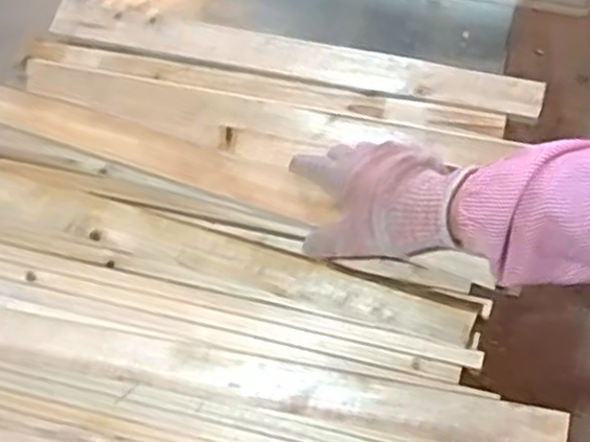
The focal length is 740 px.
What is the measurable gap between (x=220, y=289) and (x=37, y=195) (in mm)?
180

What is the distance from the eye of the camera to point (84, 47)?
30.74 inches

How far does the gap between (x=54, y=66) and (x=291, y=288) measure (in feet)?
1.12

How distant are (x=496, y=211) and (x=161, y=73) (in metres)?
0.39

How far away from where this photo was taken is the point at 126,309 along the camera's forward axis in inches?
25.80

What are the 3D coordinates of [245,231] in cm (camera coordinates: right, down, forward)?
(-4.1, 1.0, 66.1)

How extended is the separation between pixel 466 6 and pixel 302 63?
0.584 feet

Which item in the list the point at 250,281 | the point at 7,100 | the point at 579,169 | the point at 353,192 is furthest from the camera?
the point at 7,100

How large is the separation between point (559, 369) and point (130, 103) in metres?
0.89

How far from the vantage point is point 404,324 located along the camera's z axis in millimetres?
599

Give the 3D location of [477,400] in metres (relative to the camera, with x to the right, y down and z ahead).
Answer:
(0.146, 0.143, 0.571)

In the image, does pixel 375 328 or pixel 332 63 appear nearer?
pixel 375 328

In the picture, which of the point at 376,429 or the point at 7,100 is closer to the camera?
the point at 376,429

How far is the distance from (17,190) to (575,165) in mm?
474

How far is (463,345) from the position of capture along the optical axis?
0.59m

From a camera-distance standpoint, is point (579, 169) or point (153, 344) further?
point (153, 344)

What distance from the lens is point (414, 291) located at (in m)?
0.62

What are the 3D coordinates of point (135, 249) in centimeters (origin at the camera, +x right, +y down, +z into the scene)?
(-13.5, 2.5, 66.4)

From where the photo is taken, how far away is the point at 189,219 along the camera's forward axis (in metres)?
0.67

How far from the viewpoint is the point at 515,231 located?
19.44 inches

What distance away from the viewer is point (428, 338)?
0.60 meters

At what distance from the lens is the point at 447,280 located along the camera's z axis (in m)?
0.62

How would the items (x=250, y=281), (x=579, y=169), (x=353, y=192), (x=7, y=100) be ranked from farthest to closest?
(x=7, y=100), (x=250, y=281), (x=353, y=192), (x=579, y=169)
